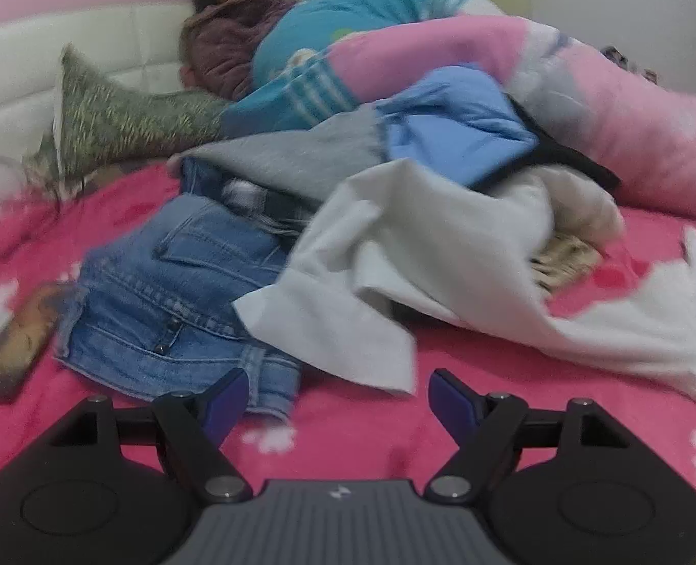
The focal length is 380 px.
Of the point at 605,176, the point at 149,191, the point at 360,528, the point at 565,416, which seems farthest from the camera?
the point at 149,191

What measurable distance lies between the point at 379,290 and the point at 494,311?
0.237 ft

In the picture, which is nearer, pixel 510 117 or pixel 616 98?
pixel 510 117

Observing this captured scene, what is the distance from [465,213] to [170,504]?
21.0cm

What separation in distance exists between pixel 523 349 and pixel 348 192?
0.17 m

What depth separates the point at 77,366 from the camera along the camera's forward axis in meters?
0.20

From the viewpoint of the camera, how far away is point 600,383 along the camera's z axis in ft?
0.74

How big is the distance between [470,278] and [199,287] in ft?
0.57

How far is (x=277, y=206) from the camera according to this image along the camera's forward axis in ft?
1.03

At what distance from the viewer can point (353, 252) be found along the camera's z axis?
0.806 ft

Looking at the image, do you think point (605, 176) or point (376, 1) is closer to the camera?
point (605, 176)

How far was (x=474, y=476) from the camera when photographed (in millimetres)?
62

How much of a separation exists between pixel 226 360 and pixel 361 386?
0.08m

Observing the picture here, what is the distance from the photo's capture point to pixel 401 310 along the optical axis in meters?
0.27

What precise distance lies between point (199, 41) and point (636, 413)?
1.12 m

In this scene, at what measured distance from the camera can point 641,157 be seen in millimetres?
423

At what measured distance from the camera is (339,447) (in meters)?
0.19

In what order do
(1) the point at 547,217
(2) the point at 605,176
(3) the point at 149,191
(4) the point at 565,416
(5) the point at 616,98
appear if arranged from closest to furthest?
(4) the point at 565,416, (1) the point at 547,217, (2) the point at 605,176, (5) the point at 616,98, (3) the point at 149,191

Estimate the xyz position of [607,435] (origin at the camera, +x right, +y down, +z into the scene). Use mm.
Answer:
(64, 37, 72)

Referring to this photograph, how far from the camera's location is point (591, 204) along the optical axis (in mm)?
313

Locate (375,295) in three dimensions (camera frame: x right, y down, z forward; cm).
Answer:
(1.8, 0.8, 24.0)

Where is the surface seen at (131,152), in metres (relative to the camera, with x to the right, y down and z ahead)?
(-0.369, -0.224, 0.552)

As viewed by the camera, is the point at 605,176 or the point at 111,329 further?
the point at 605,176
